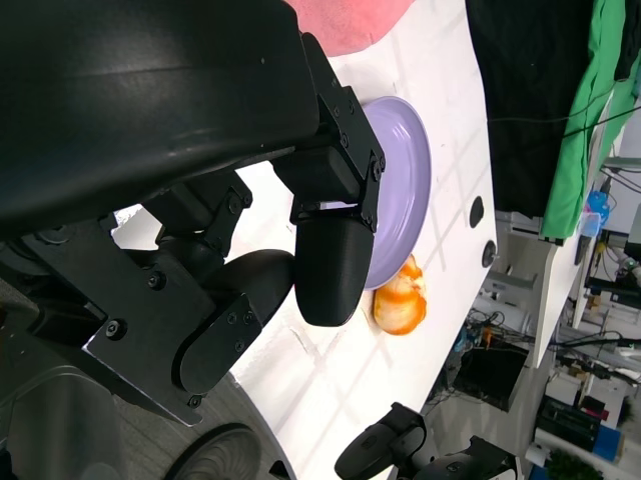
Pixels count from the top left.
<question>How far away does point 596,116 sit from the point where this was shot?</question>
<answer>Approximately 35.9 in.</answer>
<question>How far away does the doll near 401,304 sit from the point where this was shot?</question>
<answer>Approximately 18.7 in.</answer>
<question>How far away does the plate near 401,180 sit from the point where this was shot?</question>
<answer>Approximately 18.4 in.</answer>
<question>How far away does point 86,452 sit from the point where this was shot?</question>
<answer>Approximately 13.7 in.</answer>
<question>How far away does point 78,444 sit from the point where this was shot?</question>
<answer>Approximately 13.8 in.</answer>
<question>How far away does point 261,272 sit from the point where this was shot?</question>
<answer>Approximately 4.7 in.</answer>
